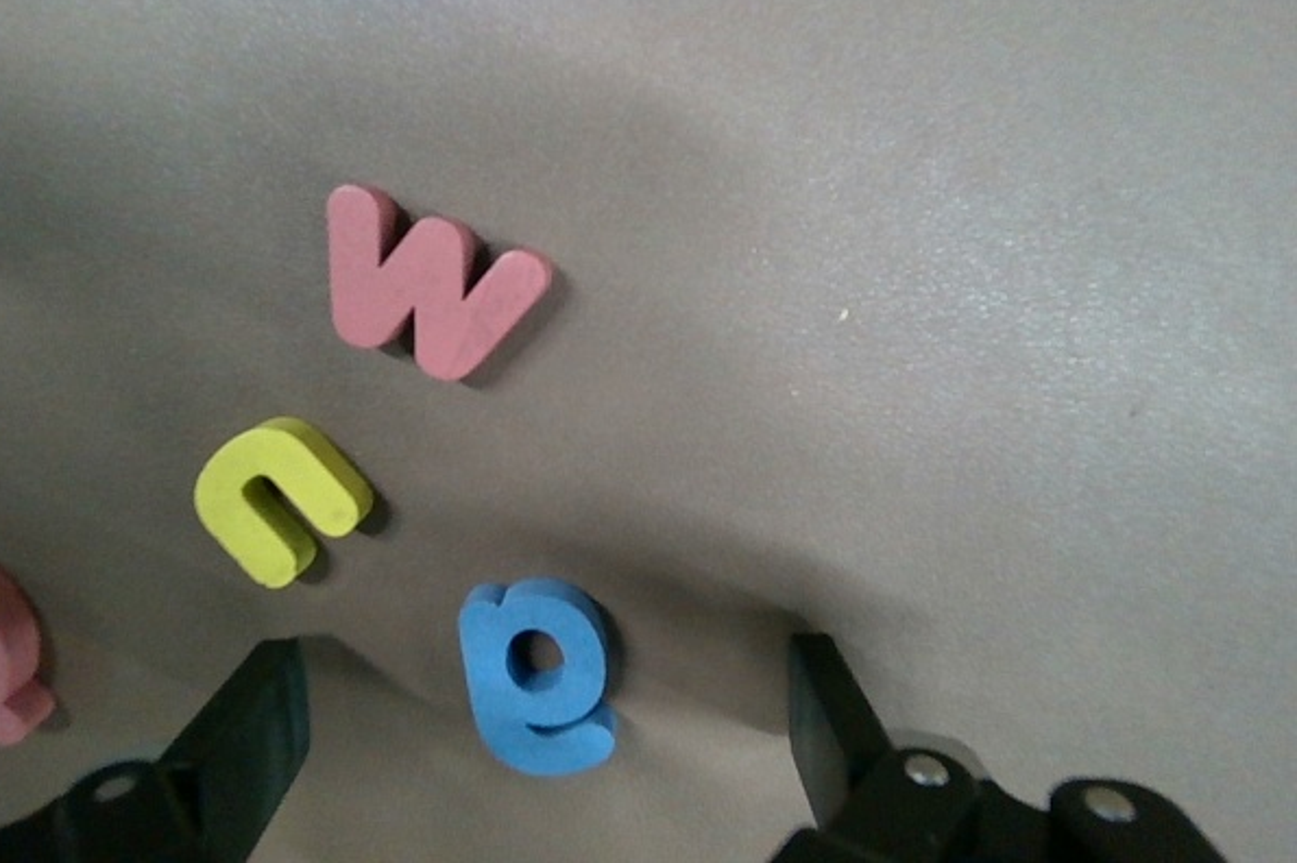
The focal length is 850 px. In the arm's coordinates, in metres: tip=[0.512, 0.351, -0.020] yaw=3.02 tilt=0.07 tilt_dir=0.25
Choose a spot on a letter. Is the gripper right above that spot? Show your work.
Letter: pixel (548, 722)
Spot straight below the gripper: (548, 650)
Gap right in the picture ≈ 0.002 m
Gap up in the picture ≈ -0.002 m
Picture right, in the arm's axes = (cos(yaw), sin(yaw)) = (cos(3.02), sin(3.02)) = (-0.993, 0.121)
Picture up, in the arm's axes = (-sin(yaw), cos(yaw)) = (-0.121, -0.993)
Move = gap right × picture right + gap up × picture up = 0.002 × (-0.993, 0.121) + (-0.002) × (-0.121, -0.993) = (-0.002, 0.002) m
Goal = tip + move = (0.512, 0.351) + (-0.002, 0.002) = (0.510, 0.353) m
Length of the move = √((-0.002)² + 0.002²) = 0.003 m
Lined up (within 0.02 m)? 0.003 < 0.02, so yes
